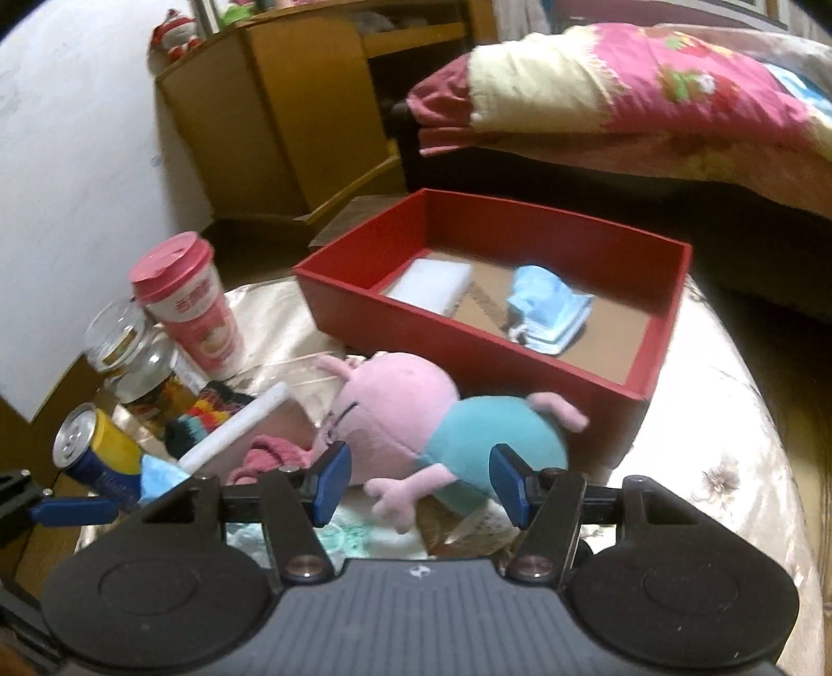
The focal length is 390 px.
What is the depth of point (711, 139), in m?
0.30
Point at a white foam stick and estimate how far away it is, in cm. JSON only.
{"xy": [234, 427], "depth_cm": 23.4}
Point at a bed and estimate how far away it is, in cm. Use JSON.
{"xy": [650, 104], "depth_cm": 30.1}
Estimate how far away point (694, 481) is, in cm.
20.2
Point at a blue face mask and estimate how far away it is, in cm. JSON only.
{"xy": [549, 310], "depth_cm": 28.9}
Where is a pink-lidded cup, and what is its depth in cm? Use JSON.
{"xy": [187, 307], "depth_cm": 27.6}
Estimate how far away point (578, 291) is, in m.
0.33
